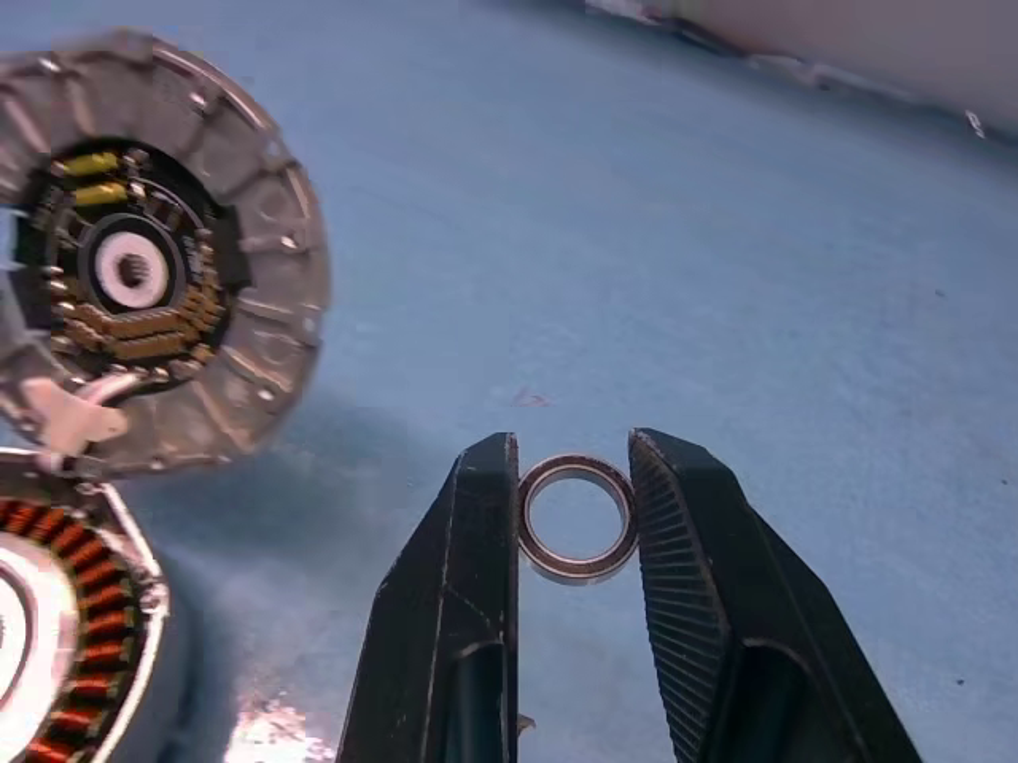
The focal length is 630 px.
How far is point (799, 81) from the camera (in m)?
0.445
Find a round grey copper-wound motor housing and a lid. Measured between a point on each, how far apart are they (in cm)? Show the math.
Round grey copper-wound motor housing: at (118, 88), depth ≈ 12.7 cm
Lid: at (167, 285), depth ≈ 14.1 cm
Offset in the image plane ≈ 3.8 cm
Depth offset = 14.1 − 12.7 = 1.4 cm
Total distance = √(offset in the image plane² + depth offset²) = √(3.8² + 1.4²) = 4.0 cm
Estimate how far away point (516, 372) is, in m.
0.250
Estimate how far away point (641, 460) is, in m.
0.097
